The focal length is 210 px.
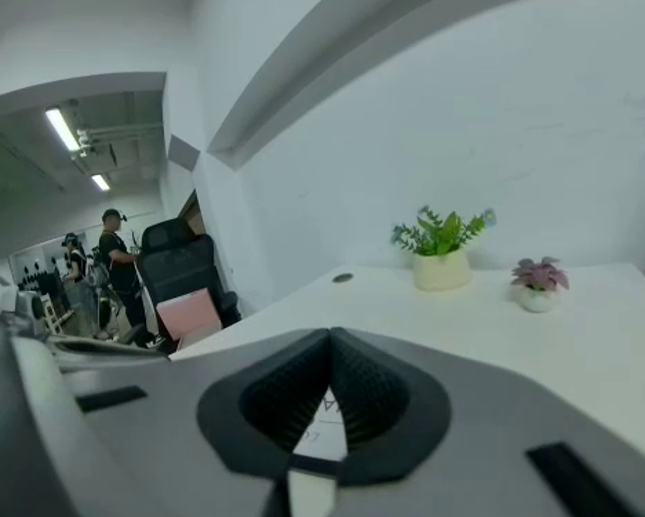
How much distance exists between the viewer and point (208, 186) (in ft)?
3.474

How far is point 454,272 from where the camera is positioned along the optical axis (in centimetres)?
38.8

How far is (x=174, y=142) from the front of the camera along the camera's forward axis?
0.965 meters

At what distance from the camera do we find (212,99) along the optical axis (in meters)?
0.774

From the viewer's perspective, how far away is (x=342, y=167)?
60.6 cm

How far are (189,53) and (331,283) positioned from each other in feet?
5.619

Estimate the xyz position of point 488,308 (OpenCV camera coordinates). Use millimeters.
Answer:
(282, 94, 300)

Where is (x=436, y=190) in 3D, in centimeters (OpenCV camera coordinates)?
(27.4, -15.6, 44.0)

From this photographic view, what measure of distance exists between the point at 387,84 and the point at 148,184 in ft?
20.722

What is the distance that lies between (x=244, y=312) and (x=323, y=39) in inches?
53.20

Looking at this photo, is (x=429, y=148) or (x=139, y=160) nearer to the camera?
(x=429, y=148)

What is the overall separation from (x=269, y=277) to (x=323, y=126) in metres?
0.921

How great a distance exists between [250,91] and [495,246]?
907 mm

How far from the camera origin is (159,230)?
1.080 meters

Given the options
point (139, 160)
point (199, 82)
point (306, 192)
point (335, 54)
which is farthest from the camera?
point (139, 160)

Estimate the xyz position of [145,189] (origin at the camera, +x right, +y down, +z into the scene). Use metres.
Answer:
(-4.654, -1.627, 4.281)

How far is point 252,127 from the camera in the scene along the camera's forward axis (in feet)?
2.857

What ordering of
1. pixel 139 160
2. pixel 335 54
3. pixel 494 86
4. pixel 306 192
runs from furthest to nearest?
pixel 139 160 → pixel 306 192 → pixel 335 54 → pixel 494 86

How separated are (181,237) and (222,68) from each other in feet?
3.169

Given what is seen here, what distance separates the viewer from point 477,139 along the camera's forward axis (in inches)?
12.96

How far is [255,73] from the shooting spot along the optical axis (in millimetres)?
500

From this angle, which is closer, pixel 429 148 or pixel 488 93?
pixel 488 93

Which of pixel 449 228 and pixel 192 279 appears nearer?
pixel 449 228
